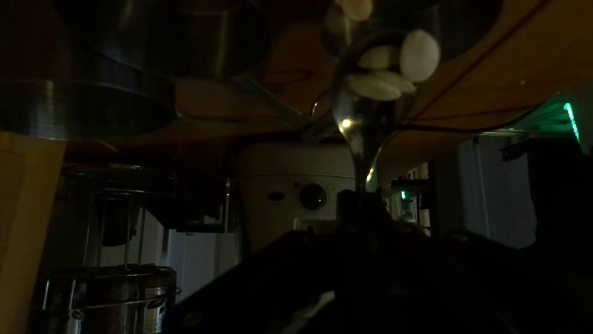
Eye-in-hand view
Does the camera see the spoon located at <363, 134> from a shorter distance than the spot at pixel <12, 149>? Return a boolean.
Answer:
True
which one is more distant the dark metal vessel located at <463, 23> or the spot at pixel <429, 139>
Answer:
Of the dark metal vessel located at <463, 23> and the spot at pixel <429, 139>, the one with the larger depth is the spot at pixel <429, 139>.
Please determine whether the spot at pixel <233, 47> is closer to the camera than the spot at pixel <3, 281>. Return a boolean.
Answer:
True
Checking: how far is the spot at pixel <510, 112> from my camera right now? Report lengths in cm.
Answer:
By my estimate, the spot at pixel <510, 112> is 26.6 cm from the camera.
